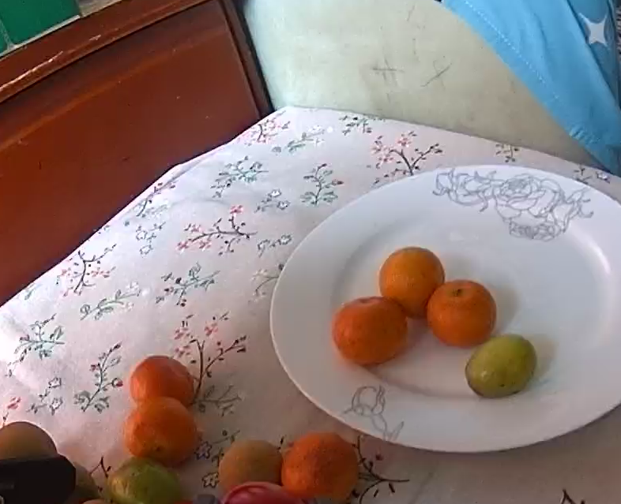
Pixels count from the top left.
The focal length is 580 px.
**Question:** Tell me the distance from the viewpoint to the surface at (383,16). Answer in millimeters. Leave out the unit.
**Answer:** 412

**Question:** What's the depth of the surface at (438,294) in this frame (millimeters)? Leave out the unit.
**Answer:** 257

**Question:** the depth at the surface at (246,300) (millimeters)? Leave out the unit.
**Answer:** 338

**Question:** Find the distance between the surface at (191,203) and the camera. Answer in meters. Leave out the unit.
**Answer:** 0.446

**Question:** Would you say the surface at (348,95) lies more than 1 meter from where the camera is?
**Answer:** no

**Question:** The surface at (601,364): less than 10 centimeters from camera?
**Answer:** no

